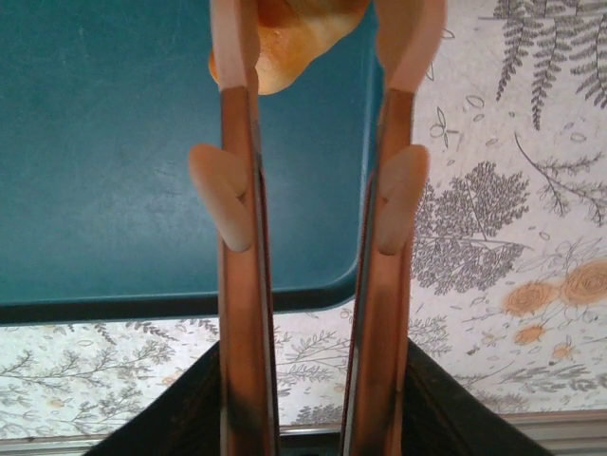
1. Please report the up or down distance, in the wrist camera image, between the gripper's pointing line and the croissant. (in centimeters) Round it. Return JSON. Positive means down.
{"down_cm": -8}
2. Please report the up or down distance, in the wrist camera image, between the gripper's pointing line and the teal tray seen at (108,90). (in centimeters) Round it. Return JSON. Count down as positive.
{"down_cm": -5}
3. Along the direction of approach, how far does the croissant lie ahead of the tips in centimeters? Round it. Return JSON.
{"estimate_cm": 7}
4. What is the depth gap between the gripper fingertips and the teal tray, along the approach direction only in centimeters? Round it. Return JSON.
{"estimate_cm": 10}
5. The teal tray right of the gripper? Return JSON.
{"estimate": false}
